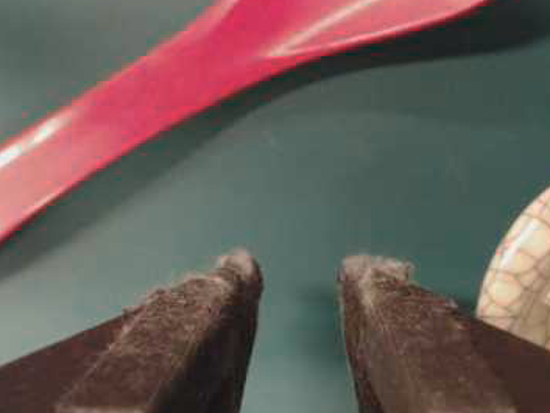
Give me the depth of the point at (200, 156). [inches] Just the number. 7.5
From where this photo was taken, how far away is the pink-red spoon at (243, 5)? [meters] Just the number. 0.180
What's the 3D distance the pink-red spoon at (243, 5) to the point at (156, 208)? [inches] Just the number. 1.6
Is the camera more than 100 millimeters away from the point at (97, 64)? yes
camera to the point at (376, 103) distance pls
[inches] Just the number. 7.4
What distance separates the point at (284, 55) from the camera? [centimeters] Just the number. 18.0
